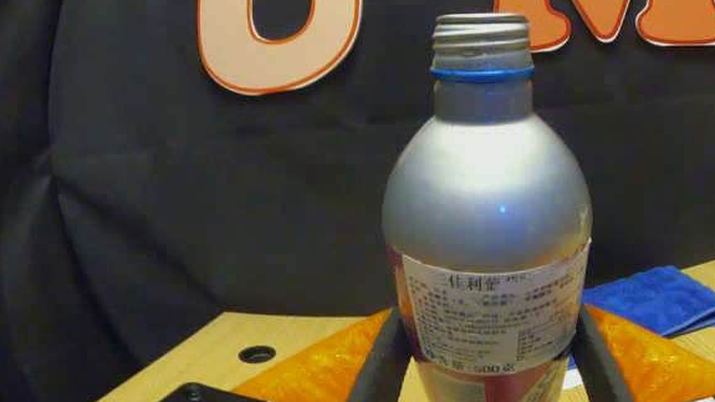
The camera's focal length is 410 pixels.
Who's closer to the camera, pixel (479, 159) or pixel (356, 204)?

Pixel (479, 159).

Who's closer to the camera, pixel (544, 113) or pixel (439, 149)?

Pixel (439, 149).

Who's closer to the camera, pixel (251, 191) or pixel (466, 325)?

Pixel (466, 325).

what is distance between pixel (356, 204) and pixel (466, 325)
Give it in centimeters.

Approx. 36.6 cm.

